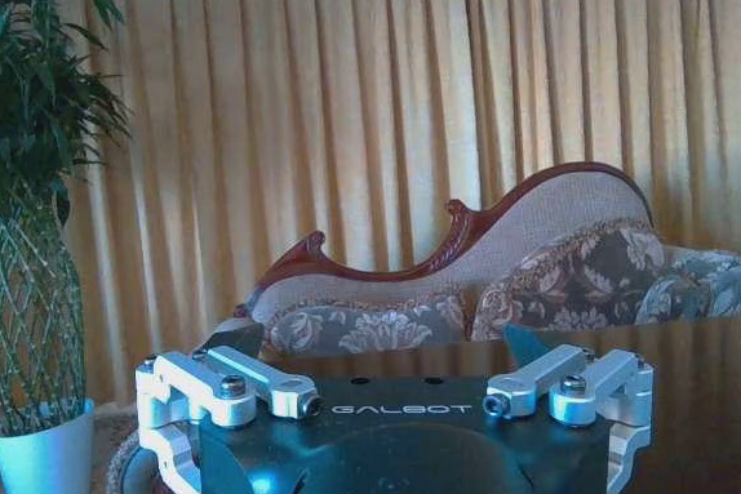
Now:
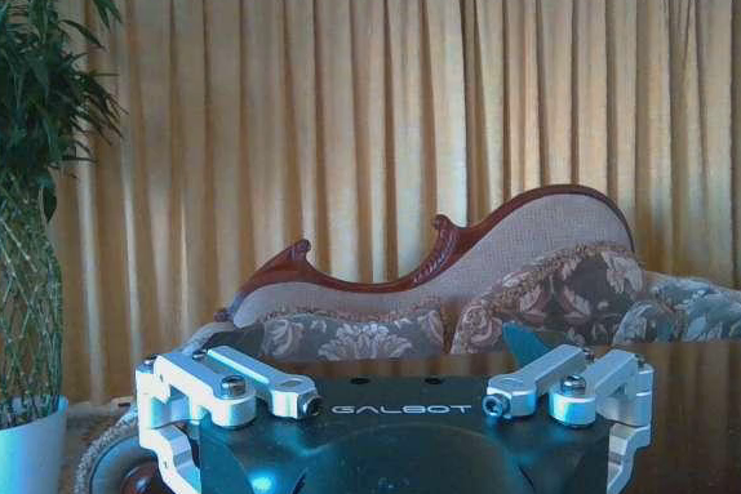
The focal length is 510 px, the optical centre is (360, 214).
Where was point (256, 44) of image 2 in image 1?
[258, 37]
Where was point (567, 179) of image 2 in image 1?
[581, 157]
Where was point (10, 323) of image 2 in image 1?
[32, 328]
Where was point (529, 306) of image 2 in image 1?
[549, 287]
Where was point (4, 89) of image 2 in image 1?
[11, 96]
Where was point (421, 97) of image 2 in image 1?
[428, 81]
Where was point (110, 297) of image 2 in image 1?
[128, 298]
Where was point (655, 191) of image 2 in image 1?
[672, 164]
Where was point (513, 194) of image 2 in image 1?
[526, 174]
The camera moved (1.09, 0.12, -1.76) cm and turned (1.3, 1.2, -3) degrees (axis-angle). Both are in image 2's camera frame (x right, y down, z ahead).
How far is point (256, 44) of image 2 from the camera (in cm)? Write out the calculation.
Same point in image 1: (258, 37)
Lens distortion: small
With the camera's turn undone = (258, 37) rotated by (-1.3, -1.2, 3) degrees = (257, 44)
Parallax in x = 257 - 256 = 1 px, too small to triangulate
Estimated depth ≈ 248.6 cm
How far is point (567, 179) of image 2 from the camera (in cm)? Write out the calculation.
Same point in image 1: (581, 157)
Lens distortion: small
With the camera's turn undone = (581, 157) rotated by (-1.3, -1.2, 3) degrees = (570, 180)
Parallax in x = 570 - 567 = 3 px, too small to triangulate
Estimated depth ≈ 265.9 cm
